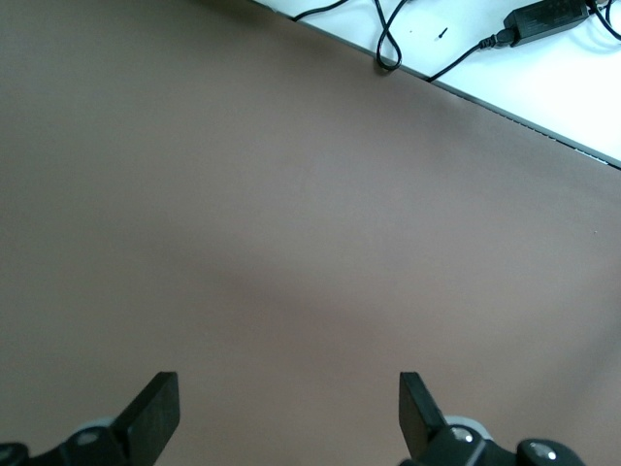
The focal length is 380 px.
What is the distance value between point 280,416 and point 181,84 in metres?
0.532

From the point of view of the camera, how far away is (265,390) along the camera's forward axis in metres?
0.581

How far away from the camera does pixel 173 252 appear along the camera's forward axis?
574mm

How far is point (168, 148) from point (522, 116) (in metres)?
0.544

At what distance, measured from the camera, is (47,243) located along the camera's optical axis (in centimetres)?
57.3

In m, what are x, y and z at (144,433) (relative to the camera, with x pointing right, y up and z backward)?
(-0.055, -0.063, -0.120)

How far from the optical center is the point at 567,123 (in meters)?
0.574

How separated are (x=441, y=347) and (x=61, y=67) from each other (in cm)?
72.0

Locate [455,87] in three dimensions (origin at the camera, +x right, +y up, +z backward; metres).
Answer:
(0.218, 0.229, -0.573)

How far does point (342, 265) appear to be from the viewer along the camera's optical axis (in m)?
0.575

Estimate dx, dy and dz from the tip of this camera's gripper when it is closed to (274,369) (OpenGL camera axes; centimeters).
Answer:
(-5.1, -14.2, -41.6)

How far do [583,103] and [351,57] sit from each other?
364 mm

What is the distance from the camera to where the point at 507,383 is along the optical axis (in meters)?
0.582

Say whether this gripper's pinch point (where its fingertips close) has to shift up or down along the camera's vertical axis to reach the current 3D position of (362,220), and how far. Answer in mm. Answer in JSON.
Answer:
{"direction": "up", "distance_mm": 87}

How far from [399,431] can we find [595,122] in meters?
0.565

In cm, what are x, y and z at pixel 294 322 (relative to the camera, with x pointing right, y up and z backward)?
(-2.9, -13.1, -57.8)

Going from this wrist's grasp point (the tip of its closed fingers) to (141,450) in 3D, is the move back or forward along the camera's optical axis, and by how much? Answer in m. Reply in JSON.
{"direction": "back", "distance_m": 0.046}

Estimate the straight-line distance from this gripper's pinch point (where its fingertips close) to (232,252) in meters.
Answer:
0.427

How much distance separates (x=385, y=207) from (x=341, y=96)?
7.12 inches

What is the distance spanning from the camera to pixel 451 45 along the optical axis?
57.3 cm

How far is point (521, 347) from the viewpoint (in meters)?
0.580

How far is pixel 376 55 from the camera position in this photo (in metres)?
0.568
